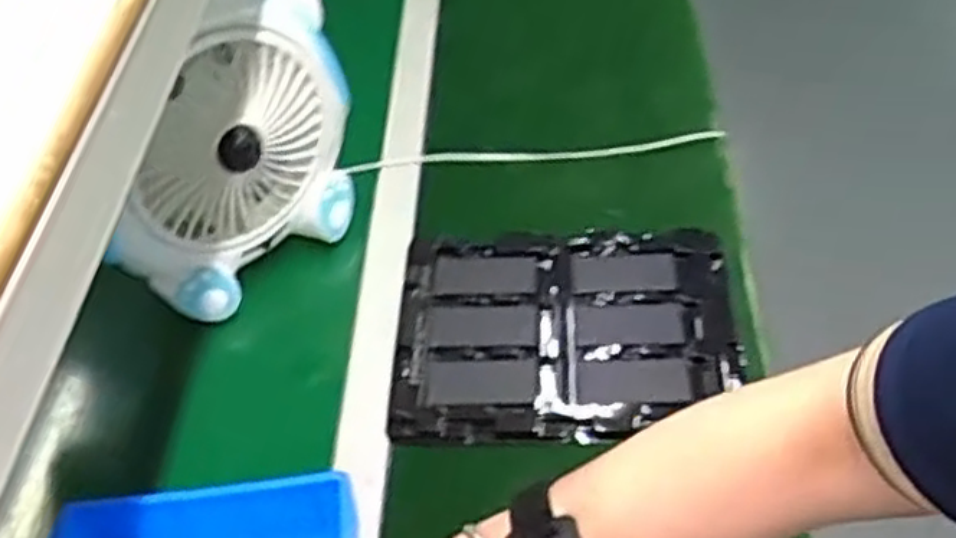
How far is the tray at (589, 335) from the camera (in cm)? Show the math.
Edge pixels: (394, 356), (743, 347)
True size ≈ 30.2 cm
Size in pixels = √((743 − 394)² + (356 − 347)²) = 349 px
Focal length ≈ 990 px
Distance = focal length × true size ÷ size in pixels = 990 × 30.2 ÷ 349 = 85.7 cm
